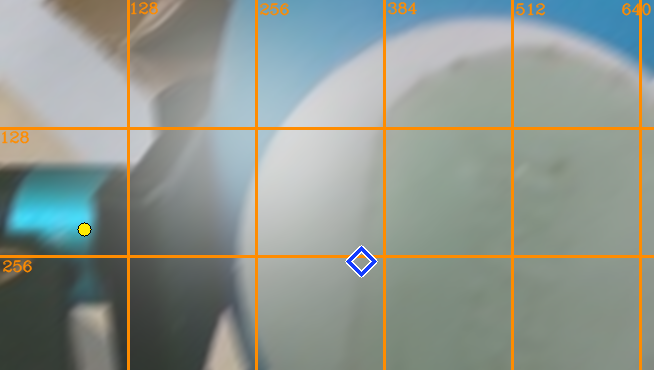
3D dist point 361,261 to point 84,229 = 35 mm
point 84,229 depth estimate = 84 mm
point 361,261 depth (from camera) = 65 mm
